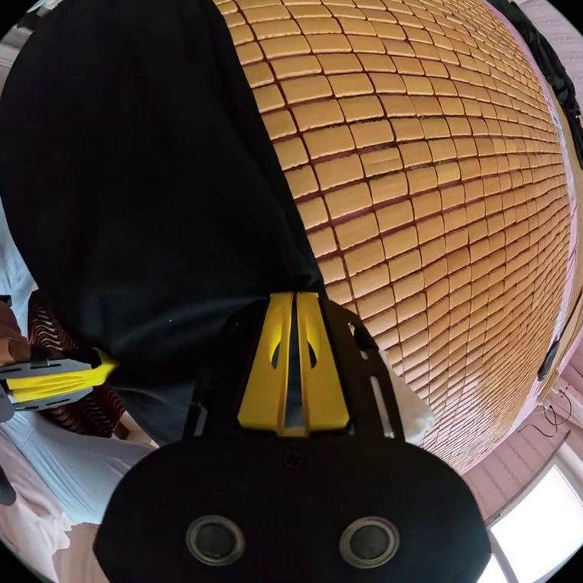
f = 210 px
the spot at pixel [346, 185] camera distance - 6.5 inches
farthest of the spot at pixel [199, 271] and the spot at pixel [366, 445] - the spot at pixel [199, 271]
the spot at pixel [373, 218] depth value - 7.0 inches
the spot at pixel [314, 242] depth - 7.0 inches
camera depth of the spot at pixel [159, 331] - 6.7 inches
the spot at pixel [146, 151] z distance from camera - 4.6 inches
